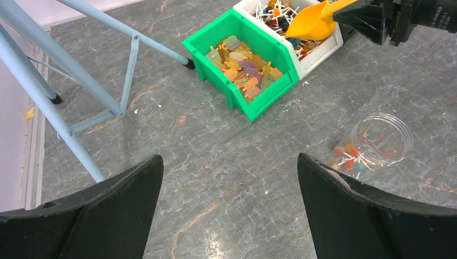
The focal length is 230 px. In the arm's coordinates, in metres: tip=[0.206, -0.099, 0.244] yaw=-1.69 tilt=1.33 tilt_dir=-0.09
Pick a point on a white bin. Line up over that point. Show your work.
White bin: at (329, 44)
Spot straight below the gripper: (245, 207)
Error right in the picture ≈ 0.163 m
Error up in the picture ≈ 0.277 m
Picture right, in the arm's axes = (cos(yaw), sin(yaw)) = (cos(-1.69), sin(-1.69)) = (-0.119, -0.993)
Picture up, in the arm's axes = (-sin(yaw), cos(yaw)) = (0.993, -0.119)
Move = error right × picture right + error up × picture up = 0.163 × (-0.119, -0.993) + 0.277 × (0.993, -0.119) = (0.256, -0.195) m
Target = tip + move = (0.206, -0.099) + (0.256, -0.195) = (0.462, -0.294) m
Length of the move = √(0.256² + (-0.195)²) = 0.322 m
Lined up before moving (within 0.02 m)? 0.322 ≥ 0.02, so no
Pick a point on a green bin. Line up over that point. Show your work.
Green bin: at (230, 24)
Spot straight below the gripper: (245, 207)
Error right in the picture ≈ -0.016 m
Error up in the picture ≈ 0.323 m
Picture right, in the arm's axes = (cos(yaw), sin(yaw)) = (cos(-1.69), sin(-1.69)) = (-0.119, -0.993)
Picture up, in the arm's axes = (-sin(yaw), cos(yaw)) = (0.993, -0.119)
Move = error right × picture right + error up × picture up = -0.016 × (-0.119, -0.993) + 0.323 × (0.993, -0.119) = (0.323, -0.023) m
Target = tip + move = (0.206, -0.099) + (0.323, -0.023) = (0.529, -0.122) m
Length of the move = √(0.323² + (-0.023)²) = 0.324 m
Lined up before moving (within 0.02 m)? 0.324 ≥ 0.02, so no
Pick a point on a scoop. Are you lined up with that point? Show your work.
Scoop: at (313, 24)
Spot straight below the gripper: (245, 207)
Error right in the picture ≈ 0.121 m
Error up in the picture ≈ 0.263 m
Picture right, in the arm's axes = (cos(yaw), sin(yaw)) = (cos(-1.69), sin(-1.69)) = (-0.119, -0.993)
Picture up, in the arm's axes = (-sin(yaw), cos(yaw)) = (0.993, -0.119)
Move = error right × picture right + error up × picture up = 0.121 × (-0.119, -0.993) + 0.263 × (0.993, -0.119) = (0.247, -0.151) m
Target = tip + move = (0.206, -0.099) + (0.247, -0.151) = (0.453, -0.250) m
Length of the move = √(0.247² + (-0.151)²) = 0.289 m
Lined up (within 0.02 m)? 0.289 ≥ 0.02, so no
